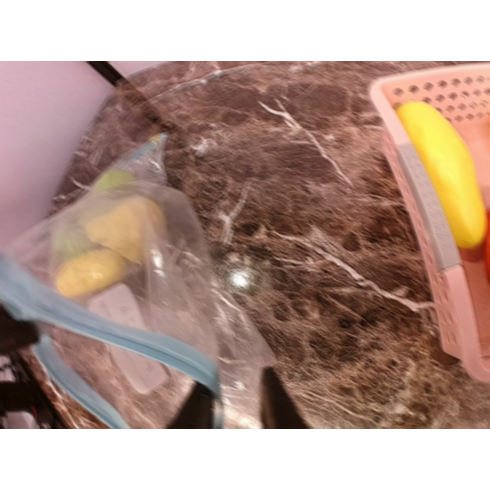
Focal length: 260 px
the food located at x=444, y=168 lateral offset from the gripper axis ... right 13.4 centimeters
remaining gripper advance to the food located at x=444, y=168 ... 7.7 centimeters
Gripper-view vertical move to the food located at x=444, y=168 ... up
